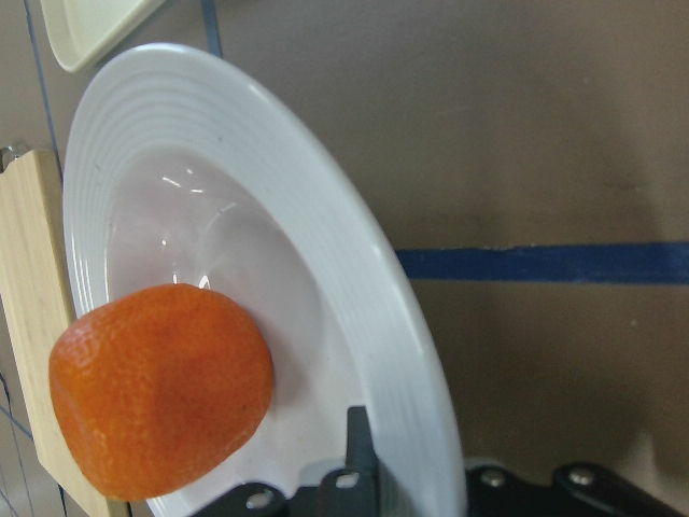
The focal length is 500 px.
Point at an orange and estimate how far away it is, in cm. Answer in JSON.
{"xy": [162, 376], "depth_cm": 15.5}
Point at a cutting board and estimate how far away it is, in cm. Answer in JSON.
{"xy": [34, 284], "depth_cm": 44.7}
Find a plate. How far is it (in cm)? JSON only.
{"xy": [199, 185], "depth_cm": 17.9}
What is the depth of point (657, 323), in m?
0.118
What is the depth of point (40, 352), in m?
0.481
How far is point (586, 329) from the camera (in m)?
0.130
